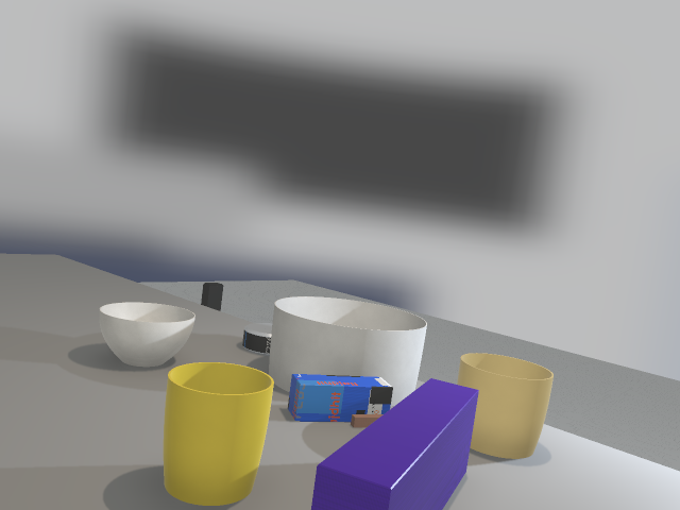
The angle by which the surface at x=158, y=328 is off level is 86 degrees.
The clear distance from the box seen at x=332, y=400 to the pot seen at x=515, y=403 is 7 centimeters.
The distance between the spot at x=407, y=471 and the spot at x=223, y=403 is 15 centimeters.
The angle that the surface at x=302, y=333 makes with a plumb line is 1 degree.
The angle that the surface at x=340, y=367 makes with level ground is 88 degrees.
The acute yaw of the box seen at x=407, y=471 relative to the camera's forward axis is 24 degrees.
